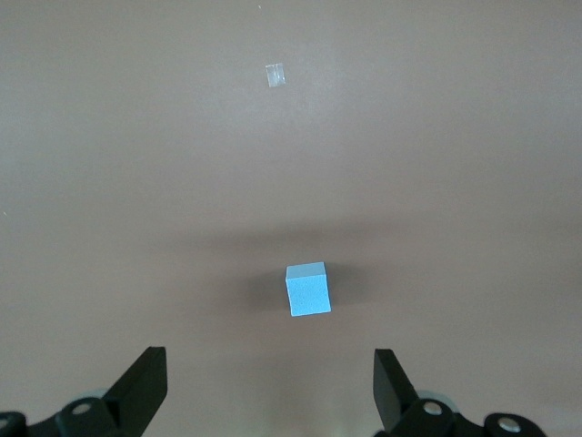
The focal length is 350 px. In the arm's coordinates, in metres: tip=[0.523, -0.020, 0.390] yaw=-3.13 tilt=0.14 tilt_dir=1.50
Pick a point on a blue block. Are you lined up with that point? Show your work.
Blue block: pixel (306, 279)
Going straight down, the gripper lands at: (289, 205)
Gap right in the image ≈ 0.023 m
Gap up in the image ≈ -0.095 m
Image right, in the arm's axes = (cos(yaw), sin(yaw)) = (cos(-3.13), sin(-3.13)) = (-1.000, -0.012)
Image up, in the arm's axes = (-sin(yaw), cos(yaw)) = (0.012, -1.000)
Move = gap right * image right + gap up * image up = 0.023 * (-1.000, -0.012) + (-0.095) * (0.012, -1.000) = (-0.024, 0.095) m
Goal = tip + move = (0.523, -0.020) + (-0.024, 0.095) = (0.499, 0.075) m
Distance to move = sqrt((-0.024)^2 + 0.095^2) = 0.098 m
Lined up (within 0.02 m)? 0.098 >= 0.02, so no
